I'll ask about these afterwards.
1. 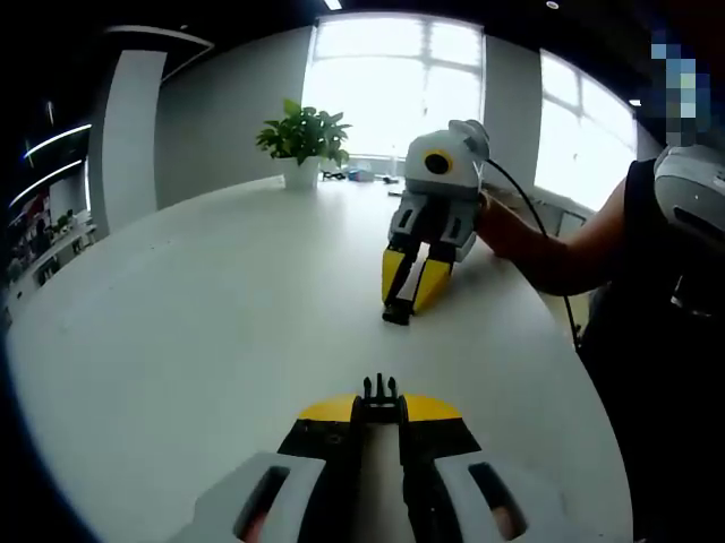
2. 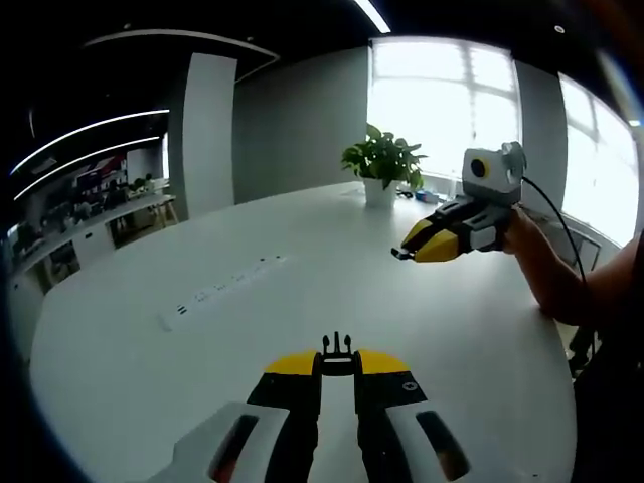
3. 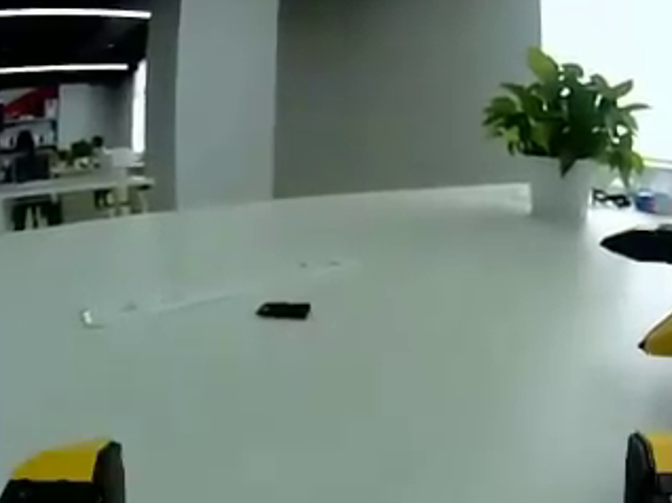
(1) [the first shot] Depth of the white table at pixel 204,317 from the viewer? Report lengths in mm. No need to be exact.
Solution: 178 mm
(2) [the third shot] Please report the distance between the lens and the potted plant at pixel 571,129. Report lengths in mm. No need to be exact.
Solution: 765 mm
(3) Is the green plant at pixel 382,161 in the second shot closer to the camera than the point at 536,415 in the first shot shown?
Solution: no
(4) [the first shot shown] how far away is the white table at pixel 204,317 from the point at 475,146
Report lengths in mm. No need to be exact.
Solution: 308 mm
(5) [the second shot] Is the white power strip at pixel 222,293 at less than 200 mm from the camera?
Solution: no
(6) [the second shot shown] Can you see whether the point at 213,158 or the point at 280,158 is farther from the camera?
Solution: the point at 280,158
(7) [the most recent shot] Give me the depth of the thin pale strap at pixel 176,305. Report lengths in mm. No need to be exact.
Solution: 371 mm
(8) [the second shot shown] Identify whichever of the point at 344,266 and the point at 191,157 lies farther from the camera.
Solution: the point at 191,157
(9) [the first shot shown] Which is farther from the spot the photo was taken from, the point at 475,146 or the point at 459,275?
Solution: the point at 459,275
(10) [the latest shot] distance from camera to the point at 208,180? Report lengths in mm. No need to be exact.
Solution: 2637 mm
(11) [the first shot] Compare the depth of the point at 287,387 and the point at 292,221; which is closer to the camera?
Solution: the point at 287,387
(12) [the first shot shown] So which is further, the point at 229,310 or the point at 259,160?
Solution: the point at 259,160
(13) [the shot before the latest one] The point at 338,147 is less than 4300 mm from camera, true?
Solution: yes
